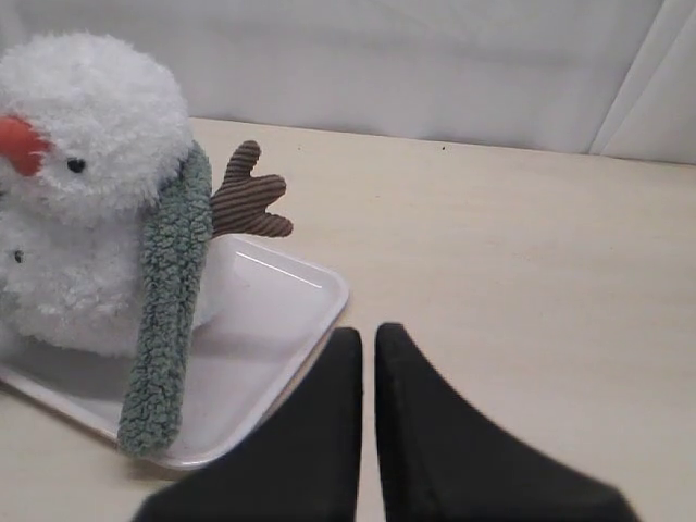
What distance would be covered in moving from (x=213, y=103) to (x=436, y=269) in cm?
38.7

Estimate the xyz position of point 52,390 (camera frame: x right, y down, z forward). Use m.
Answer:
(-0.174, 0.090, 0.321)

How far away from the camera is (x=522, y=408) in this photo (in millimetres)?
354

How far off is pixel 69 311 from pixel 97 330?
0.019 meters

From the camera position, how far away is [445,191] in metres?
0.599

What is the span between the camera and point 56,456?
0.945ft

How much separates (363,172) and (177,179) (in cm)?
34.6

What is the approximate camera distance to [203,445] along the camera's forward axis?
0.998ft

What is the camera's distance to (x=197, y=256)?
0.908 ft

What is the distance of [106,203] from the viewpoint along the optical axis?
0.267 metres

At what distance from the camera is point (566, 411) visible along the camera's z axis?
35.6 centimetres

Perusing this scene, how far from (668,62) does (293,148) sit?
0.463 meters

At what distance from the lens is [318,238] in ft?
1.609

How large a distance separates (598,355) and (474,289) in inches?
4.10

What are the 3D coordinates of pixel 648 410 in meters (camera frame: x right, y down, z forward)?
(0.204, 0.116, 0.365)

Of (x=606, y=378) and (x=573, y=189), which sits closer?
(x=606, y=378)

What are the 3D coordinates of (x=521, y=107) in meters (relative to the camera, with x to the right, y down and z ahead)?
(0.225, -0.169, 0.695)

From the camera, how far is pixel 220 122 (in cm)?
69.0

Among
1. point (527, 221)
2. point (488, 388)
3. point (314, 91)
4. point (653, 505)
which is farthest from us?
point (314, 91)

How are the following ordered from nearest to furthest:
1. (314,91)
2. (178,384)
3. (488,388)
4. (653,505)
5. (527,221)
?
(178,384)
(653,505)
(488,388)
(527,221)
(314,91)

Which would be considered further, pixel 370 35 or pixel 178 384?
pixel 370 35

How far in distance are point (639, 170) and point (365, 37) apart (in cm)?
39.9

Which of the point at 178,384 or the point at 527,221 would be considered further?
the point at 527,221
